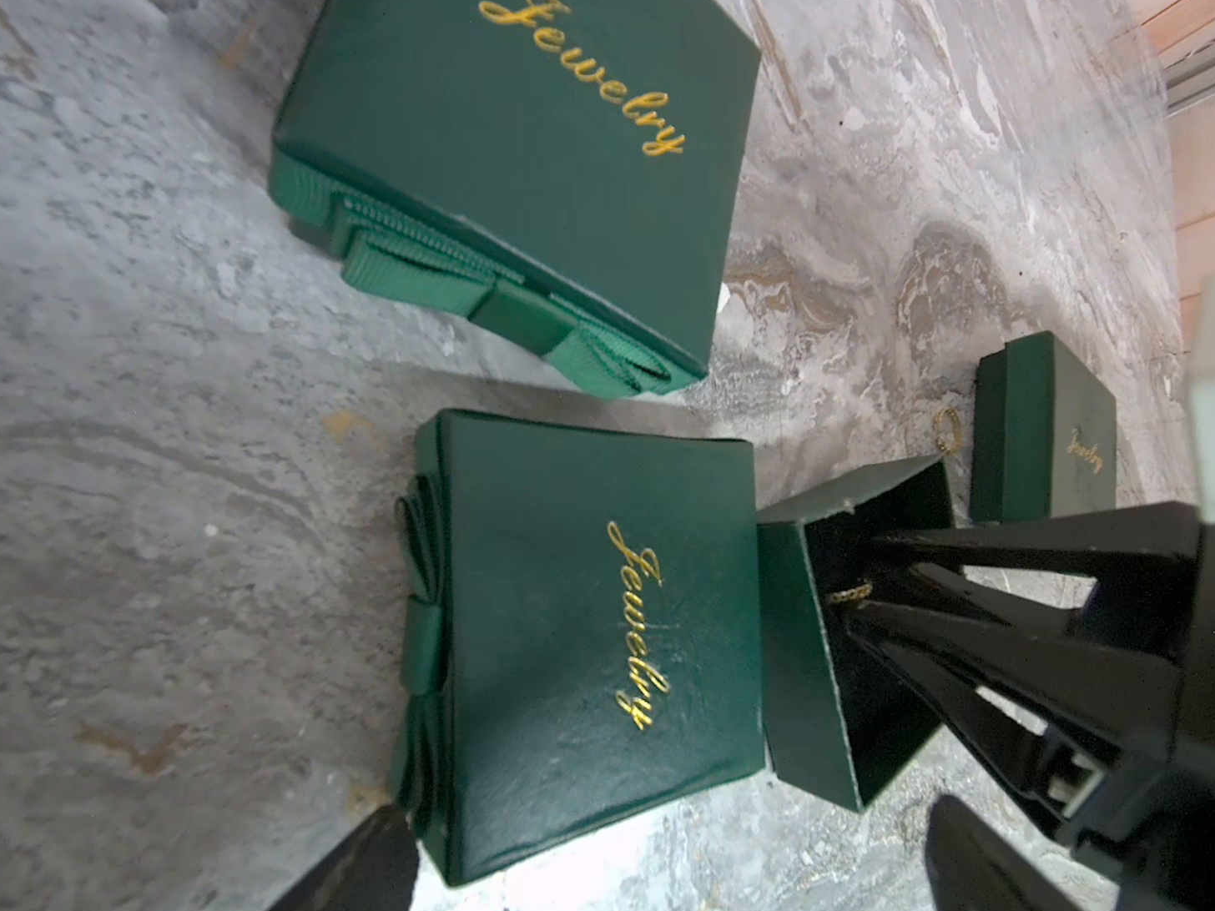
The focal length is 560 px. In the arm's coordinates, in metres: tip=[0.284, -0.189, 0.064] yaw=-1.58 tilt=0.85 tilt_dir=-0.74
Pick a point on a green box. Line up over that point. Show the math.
Green box: at (547, 741)
Spot straight below the gripper: (587, 778)
Gap right in the image ~ -0.010 m
Gap up in the image ~ 0.009 m
Image right, in the arm's axes = (cos(yaw), sin(yaw)) = (cos(-1.58), sin(-1.58)) = (-0.009, -1.000)
Image up, in the arm's axes = (-sin(yaw), cos(yaw)) = (1.000, -0.009)
Move = gap right * image right + gap up * image up = -0.010 * (-0.009, -1.000) + 0.009 * (1.000, -0.009) = (0.009, 0.010) m
Target = tip + move = (0.284, -0.189) + (0.009, 0.010) = (0.293, -0.179) m
Length of the move = sqrt(0.009**2 + 0.010**2) = 0.013 m
Already lined up (within 0.02 m)? 0.013 < 0.02, so yes
